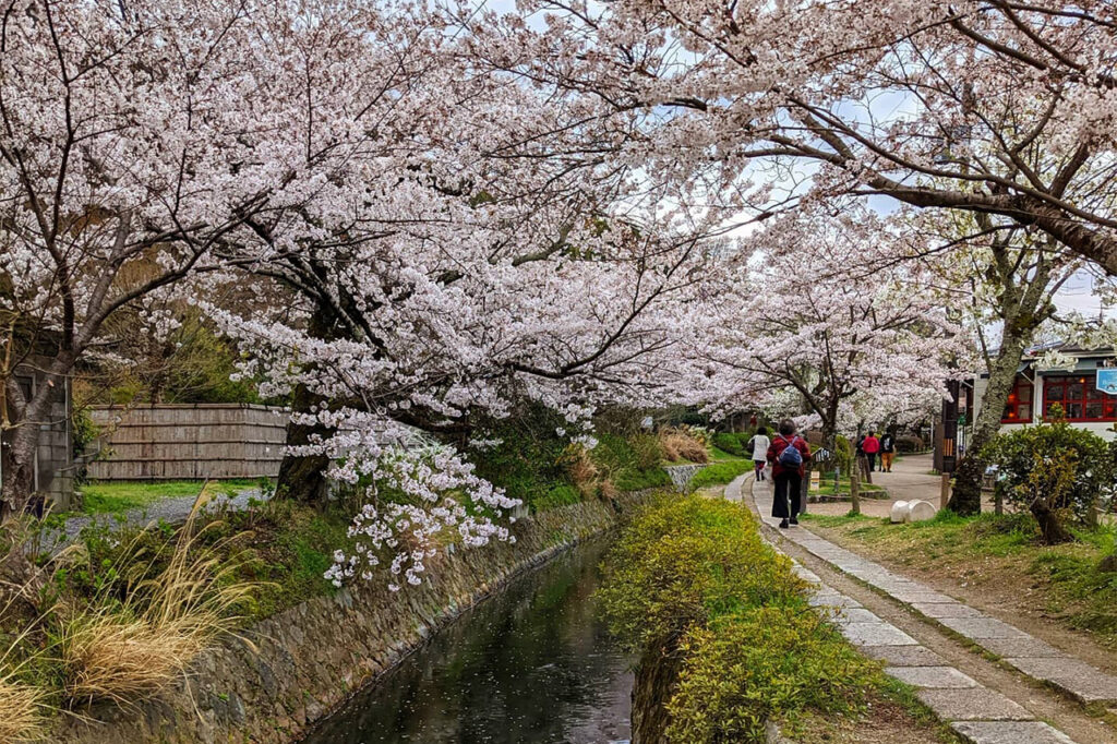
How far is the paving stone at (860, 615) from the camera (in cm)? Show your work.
Edge pixels: (838, 619), (881, 619)
True span ≈ 32.2 cm
Span in the image = 881 - 838 = 43 px
Focal length ≈ 830 px
Distance from the camera = focal length × true span / span in the image = 830 × 32.2 / 43 = 621.5 cm
